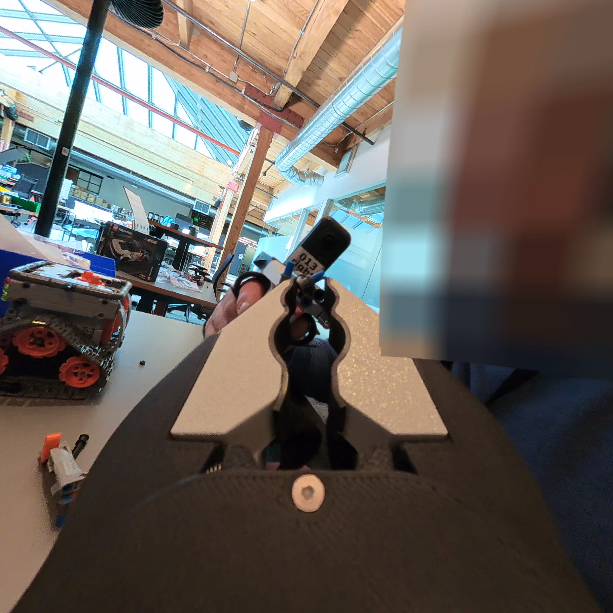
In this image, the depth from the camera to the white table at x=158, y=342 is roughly 51 centimetres.
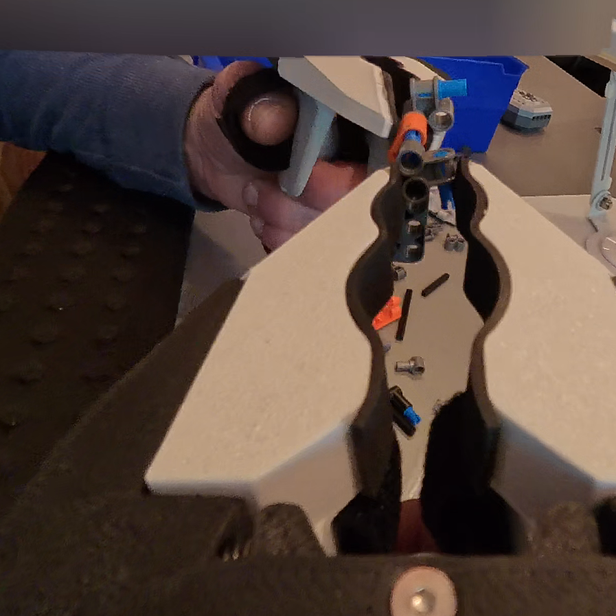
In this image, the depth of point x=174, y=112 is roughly 32 centimetres.
